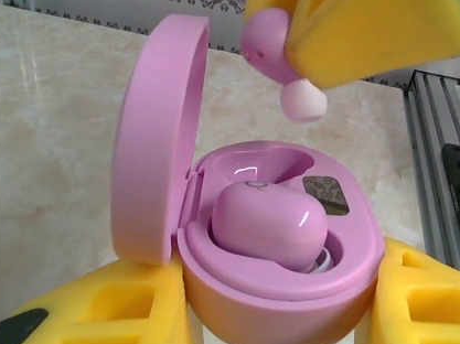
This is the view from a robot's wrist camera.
A mislabeled point sits on the seated earbud near (275, 223) although it was supposed to mark the hinged lid. Is the mistake an offset to the right or left? -> Right
If a pan meant to centre the hinged lid went the wrong way, which edge of the view would the hinged lid drift toward, left or right? -> Left
